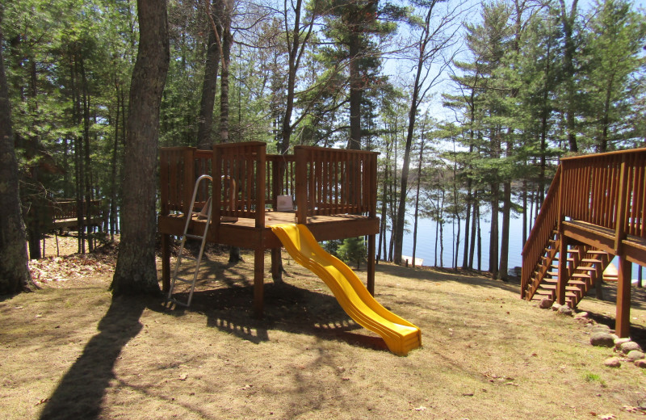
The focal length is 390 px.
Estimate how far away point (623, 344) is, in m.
4.54
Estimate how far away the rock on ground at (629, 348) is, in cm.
435.2
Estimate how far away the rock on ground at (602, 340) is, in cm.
462.5
